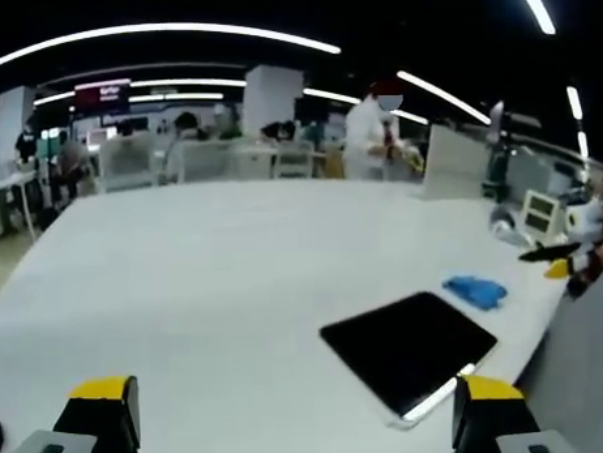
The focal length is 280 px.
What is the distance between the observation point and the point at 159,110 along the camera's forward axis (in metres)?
4.372

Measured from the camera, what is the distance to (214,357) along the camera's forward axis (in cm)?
27.6

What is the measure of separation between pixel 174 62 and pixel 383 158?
4.249m

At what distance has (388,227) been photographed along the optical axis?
0.776 m

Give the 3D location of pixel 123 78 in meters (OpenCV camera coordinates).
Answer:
(-1.777, -1.582, 2.107)

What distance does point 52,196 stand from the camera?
8.254 ft

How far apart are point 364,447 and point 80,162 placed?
393.0 centimetres

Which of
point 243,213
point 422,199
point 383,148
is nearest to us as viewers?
point 243,213

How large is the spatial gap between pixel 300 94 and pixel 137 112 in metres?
3.100

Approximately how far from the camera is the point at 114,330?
28.2cm

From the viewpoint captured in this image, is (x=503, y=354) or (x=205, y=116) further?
(x=205, y=116)

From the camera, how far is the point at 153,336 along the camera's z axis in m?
0.290

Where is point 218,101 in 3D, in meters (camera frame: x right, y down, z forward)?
(-1.545, -2.445, 4.772)

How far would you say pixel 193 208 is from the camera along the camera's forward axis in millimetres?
821

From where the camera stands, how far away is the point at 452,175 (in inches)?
51.85

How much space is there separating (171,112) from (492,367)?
18.137ft

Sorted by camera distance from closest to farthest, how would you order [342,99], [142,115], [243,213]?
[243,213] < [142,115] < [342,99]

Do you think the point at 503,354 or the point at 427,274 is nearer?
the point at 503,354

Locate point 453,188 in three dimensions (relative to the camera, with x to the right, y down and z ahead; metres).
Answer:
(0.839, -0.225, 1.356)

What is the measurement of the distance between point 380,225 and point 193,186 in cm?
79.6

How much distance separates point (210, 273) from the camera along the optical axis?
1.489 ft

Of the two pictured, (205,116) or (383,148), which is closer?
(383,148)

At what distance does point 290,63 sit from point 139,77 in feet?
9.278
